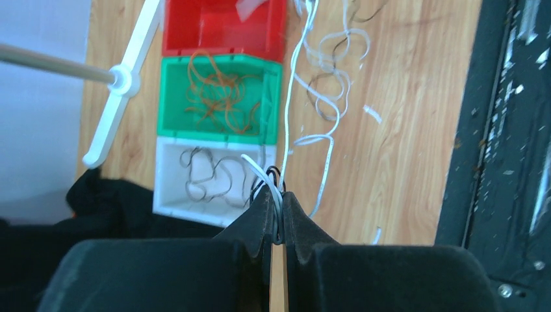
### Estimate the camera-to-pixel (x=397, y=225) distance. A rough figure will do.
Roughly 400mm from the viewpoint.

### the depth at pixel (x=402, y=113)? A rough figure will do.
Roughly 393mm.

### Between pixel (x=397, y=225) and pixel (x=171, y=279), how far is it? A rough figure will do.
Roughly 418mm in a straight line.

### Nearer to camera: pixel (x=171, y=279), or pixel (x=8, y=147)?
Closer: pixel (x=171, y=279)

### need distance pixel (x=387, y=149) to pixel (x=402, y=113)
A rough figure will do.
About 55mm, straight-line.

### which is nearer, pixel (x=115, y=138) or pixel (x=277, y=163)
That's pixel (x=277, y=163).

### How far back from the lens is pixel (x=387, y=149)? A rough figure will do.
Approximately 401mm.

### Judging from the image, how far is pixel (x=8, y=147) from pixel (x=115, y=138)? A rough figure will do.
Best guess: 164mm.

